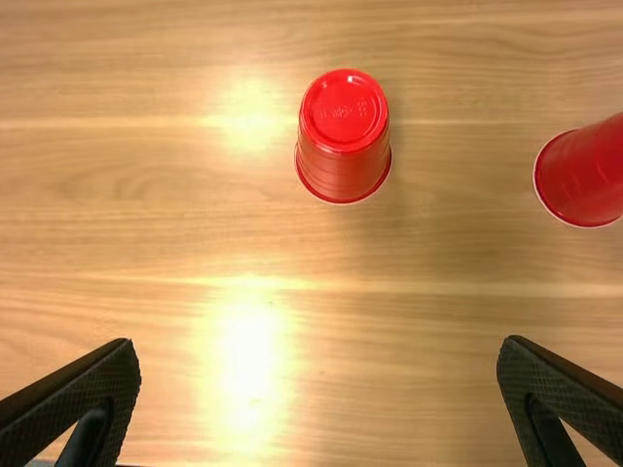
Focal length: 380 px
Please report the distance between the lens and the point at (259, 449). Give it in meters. 0.352 m
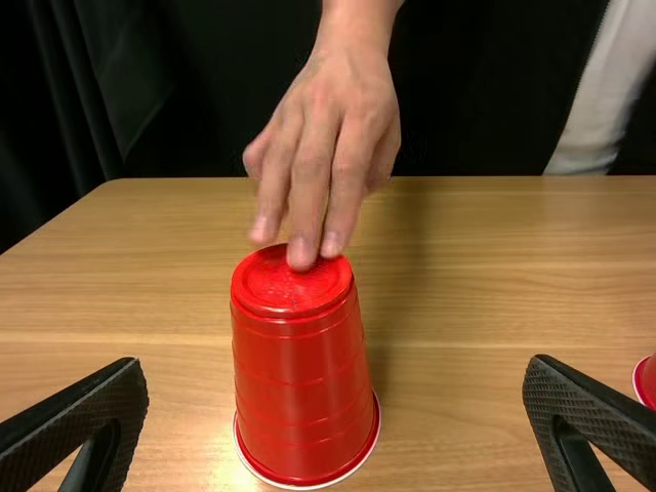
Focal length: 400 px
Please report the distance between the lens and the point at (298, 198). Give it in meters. 0.200 m
